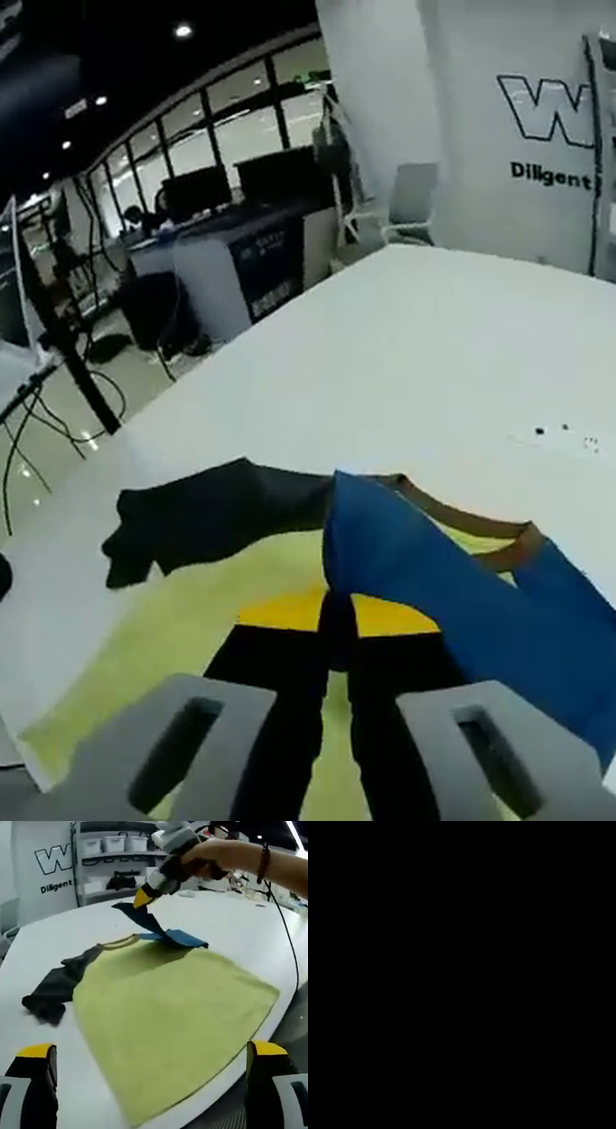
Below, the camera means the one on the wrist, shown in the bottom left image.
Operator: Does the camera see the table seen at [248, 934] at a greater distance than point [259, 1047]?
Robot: yes
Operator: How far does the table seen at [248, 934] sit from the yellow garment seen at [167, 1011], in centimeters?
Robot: 50.1
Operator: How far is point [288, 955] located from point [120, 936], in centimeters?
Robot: 58.4
